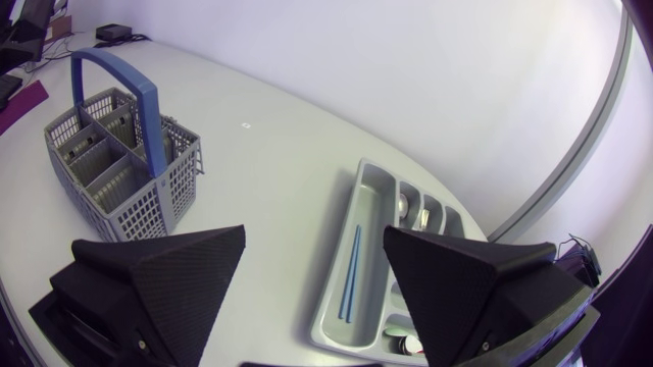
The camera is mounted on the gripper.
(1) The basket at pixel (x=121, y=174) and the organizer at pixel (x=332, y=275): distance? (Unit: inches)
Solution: 11.1 inches.
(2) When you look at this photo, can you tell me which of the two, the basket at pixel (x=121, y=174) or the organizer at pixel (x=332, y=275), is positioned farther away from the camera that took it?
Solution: The organizer.
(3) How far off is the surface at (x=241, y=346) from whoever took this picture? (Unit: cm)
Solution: 19.9 centimeters.
